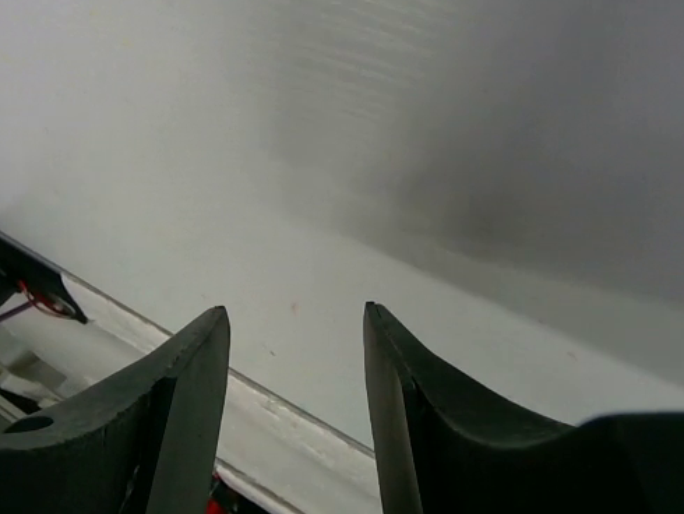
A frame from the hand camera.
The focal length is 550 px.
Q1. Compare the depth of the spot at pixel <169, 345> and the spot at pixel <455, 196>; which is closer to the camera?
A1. the spot at pixel <169, 345>

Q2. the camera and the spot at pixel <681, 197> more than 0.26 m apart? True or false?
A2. false

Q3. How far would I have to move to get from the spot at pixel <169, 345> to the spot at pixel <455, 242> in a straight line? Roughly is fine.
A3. 0.08 m

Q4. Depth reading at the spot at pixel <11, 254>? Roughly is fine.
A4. 0.45 m

